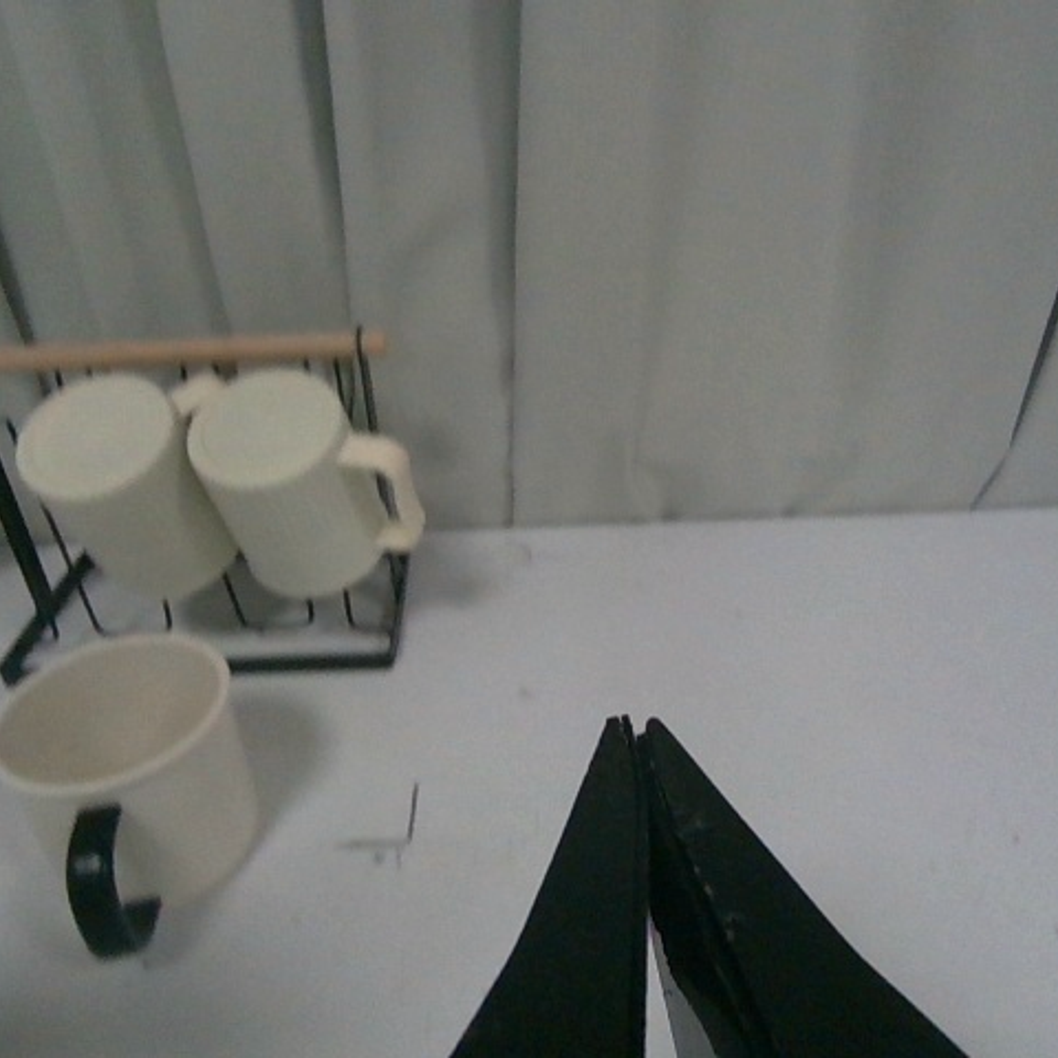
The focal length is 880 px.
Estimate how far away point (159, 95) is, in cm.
44.4
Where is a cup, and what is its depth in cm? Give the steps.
Location: (117, 748)
Endpoints: (74, 650), (204, 894)
Size in pixels = sqrt((204 - 74)**2 + (894 - 650)**2) = 276 px
Actual size ~ 11.9 cm
Depth = focal length * actual size / size in pixels = 880 * 11.9 / 276 = 37.9 cm
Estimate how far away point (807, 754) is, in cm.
44.2
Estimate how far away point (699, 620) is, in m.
0.536
